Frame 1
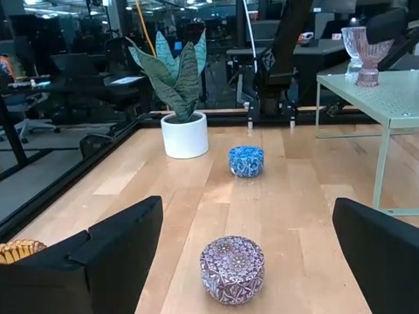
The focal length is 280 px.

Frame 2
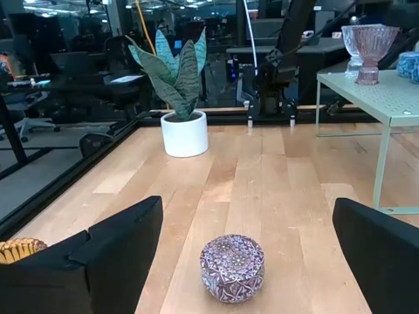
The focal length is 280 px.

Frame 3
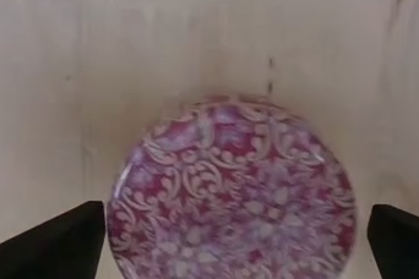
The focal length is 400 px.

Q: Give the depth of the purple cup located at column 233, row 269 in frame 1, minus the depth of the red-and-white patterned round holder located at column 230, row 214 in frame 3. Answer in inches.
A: 6.6 inches.
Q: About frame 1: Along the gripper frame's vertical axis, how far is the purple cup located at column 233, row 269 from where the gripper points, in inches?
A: Down: 5.1 inches.
